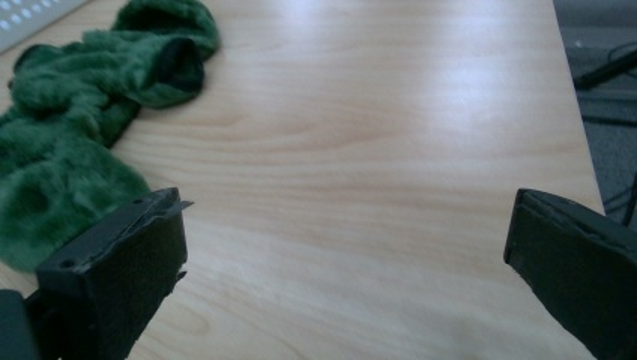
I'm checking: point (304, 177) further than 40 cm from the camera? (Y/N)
N.
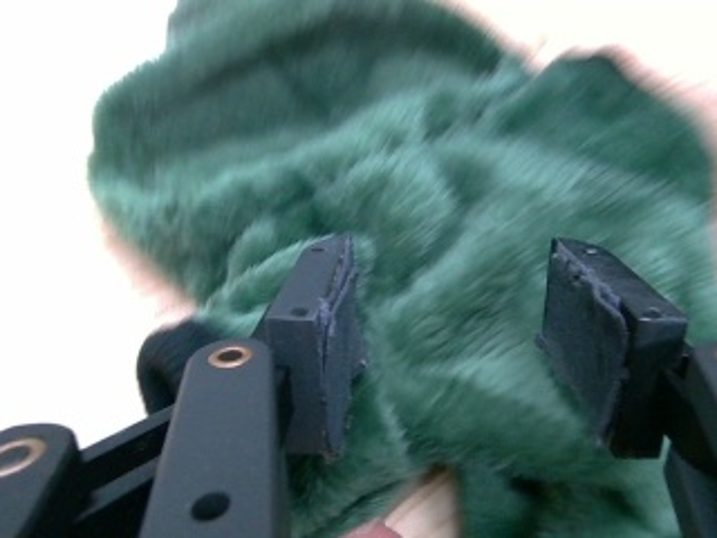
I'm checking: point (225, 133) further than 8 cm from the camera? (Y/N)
Y.
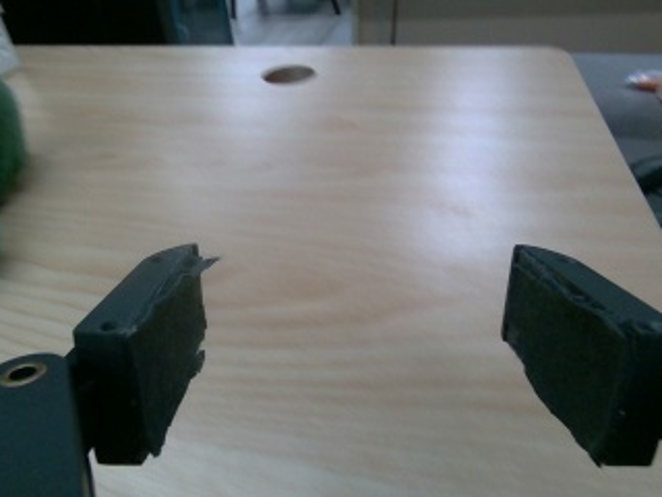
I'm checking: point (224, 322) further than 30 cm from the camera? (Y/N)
N.
